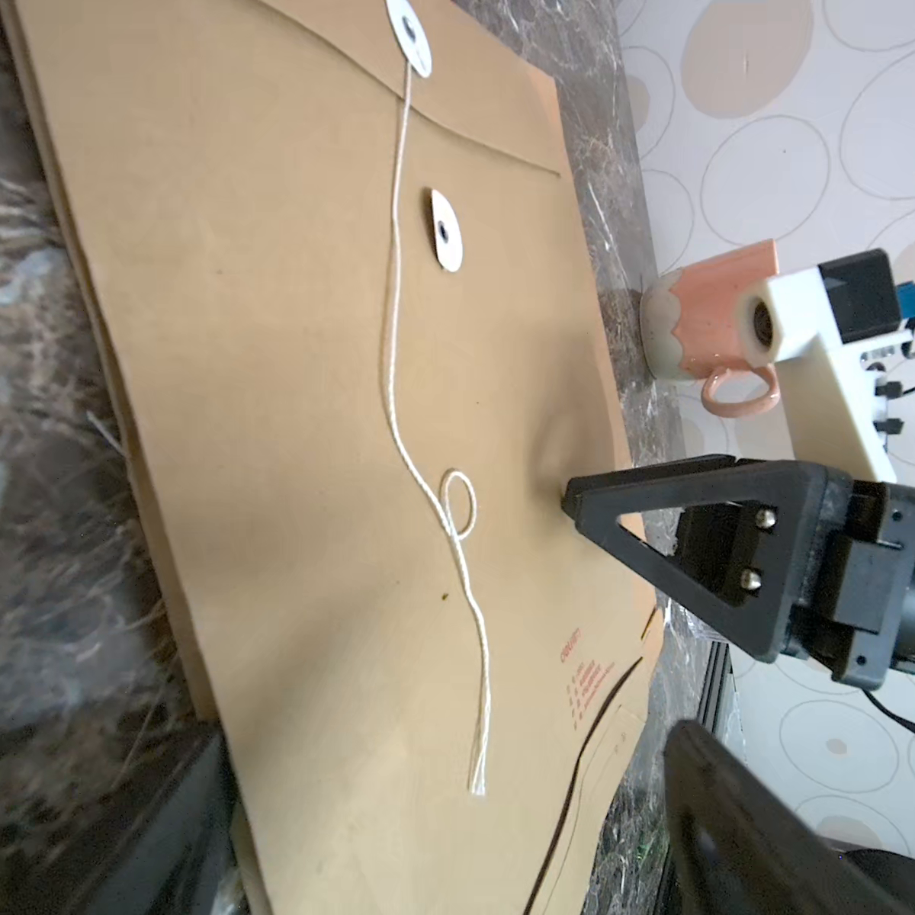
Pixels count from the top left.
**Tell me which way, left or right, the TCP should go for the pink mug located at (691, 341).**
Pretty sure it's right.

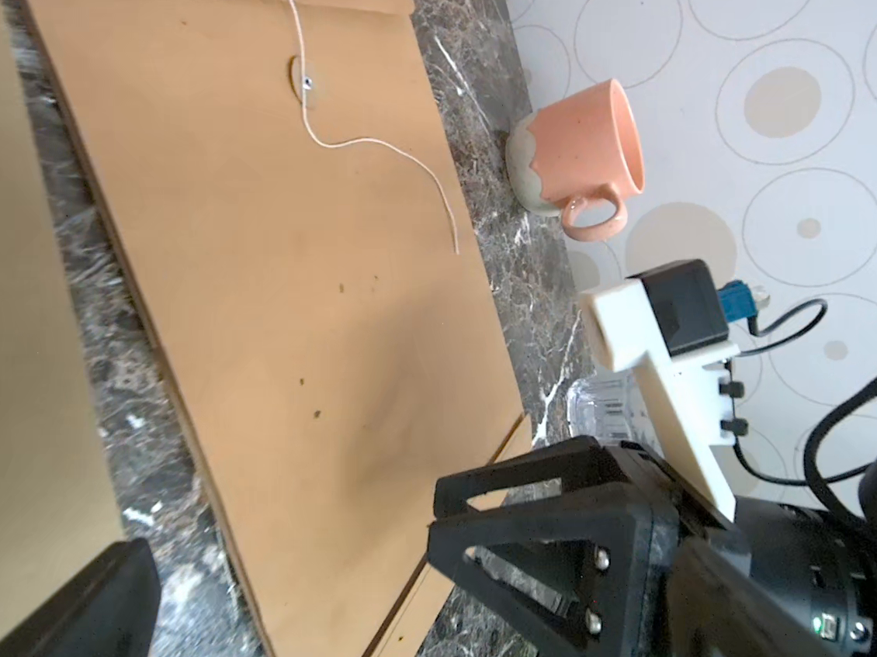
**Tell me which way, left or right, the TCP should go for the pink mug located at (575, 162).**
Pretty sure it's right.

